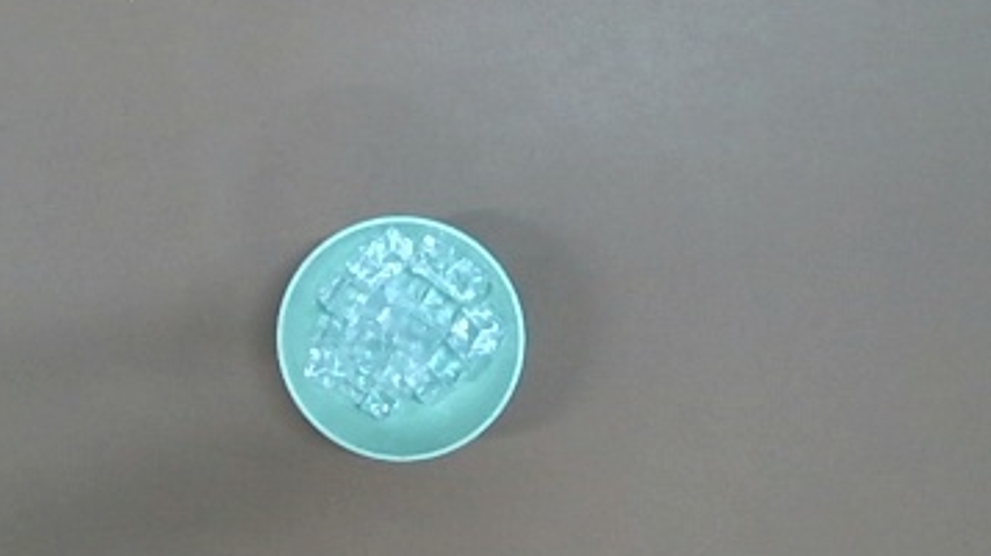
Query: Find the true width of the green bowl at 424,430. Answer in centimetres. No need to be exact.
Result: 13
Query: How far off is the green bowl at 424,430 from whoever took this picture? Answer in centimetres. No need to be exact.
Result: 60
